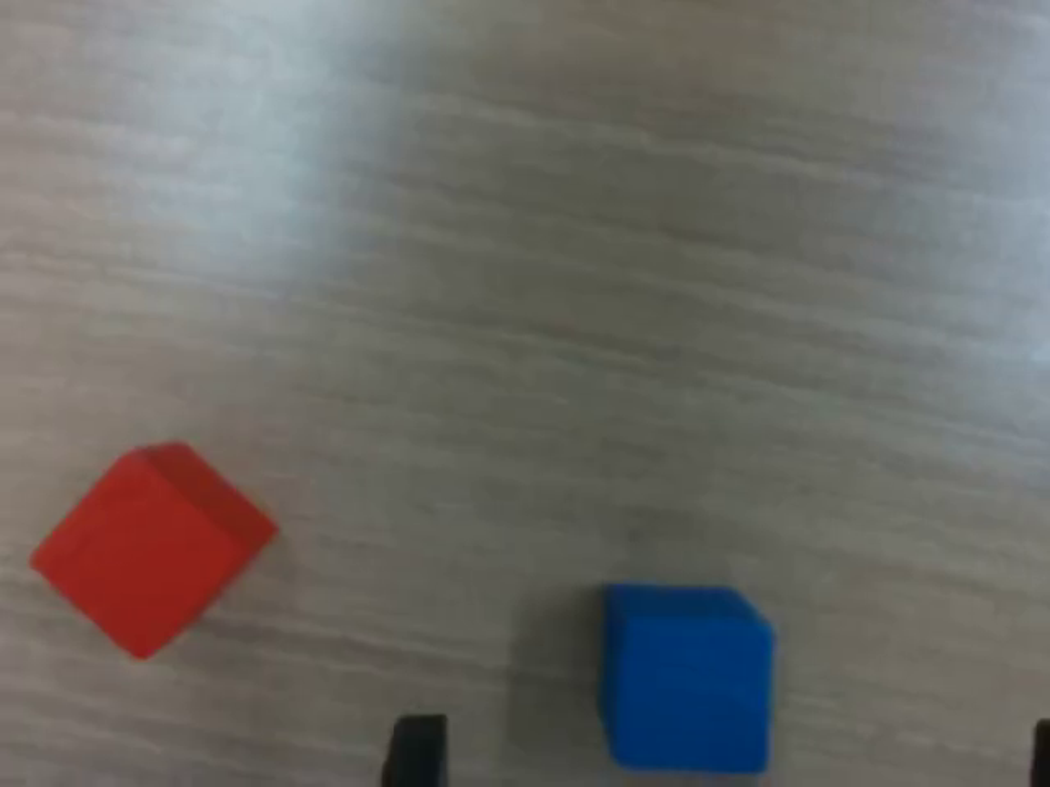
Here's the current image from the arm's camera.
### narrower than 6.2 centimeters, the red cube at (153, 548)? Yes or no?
Yes

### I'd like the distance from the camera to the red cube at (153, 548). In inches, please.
6.5 inches

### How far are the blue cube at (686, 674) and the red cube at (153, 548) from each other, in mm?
90 millimeters

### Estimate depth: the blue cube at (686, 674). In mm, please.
167 millimeters

